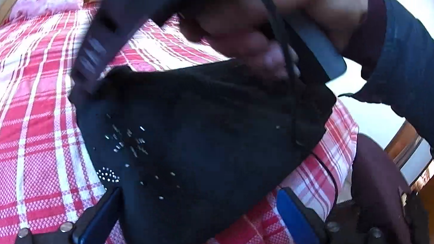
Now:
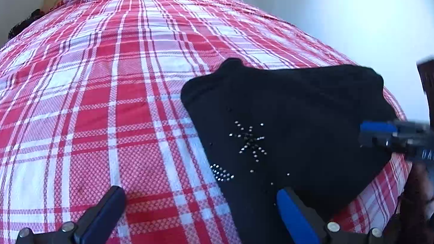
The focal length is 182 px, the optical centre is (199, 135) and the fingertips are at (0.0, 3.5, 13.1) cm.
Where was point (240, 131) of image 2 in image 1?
[117, 134]
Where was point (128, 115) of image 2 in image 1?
[36, 127]
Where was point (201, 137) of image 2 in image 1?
[86, 143]
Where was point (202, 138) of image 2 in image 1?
[87, 143]
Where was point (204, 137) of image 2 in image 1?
[89, 142]
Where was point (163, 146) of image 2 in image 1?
[59, 153]
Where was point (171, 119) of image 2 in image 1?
[70, 128]
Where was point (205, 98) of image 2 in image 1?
[95, 107]
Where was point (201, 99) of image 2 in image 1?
[91, 109]
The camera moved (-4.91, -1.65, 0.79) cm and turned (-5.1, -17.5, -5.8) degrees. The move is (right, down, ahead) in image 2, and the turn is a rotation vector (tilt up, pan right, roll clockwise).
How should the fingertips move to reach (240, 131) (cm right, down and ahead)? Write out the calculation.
In image 1: (117, 134)
Lens distortion: too large to triangulate
Estimated depth ≈ 13.0 cm
Right of the camera = (x − centre x) × depth / focal length = (240 − 199) × 13.0 / 182 = 2.9 cm
Down from the camera = (y − centre y) × depth / focal length = (131 − 135) × 13.0 / 182 = -0.3 cm
Offset = (right, down, depth) − fingertips = (2.9, -0.3, 13.0) − (0.0, 3.5, 13.1) = (2.9, -3.8, -0.1) cm
If I closed now, would that point be between the fingertips? no
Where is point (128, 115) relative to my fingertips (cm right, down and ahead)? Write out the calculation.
In image 1: (36, 127)
Lens distortion: too large to triangulate
Estimated depth ≈ 16.1 cm
Right of the camera ≈ -6.7 cm
Down from the camera ≈ -1.9 cm
Offset = (right, down, depth) − fingertips = (-6.7, -1.9, 16.1) − (0.0, 3.5, 13.1) = (-6.7, -5.4, 3.0) cm
If I closed now, would that point be between the fingertips? no
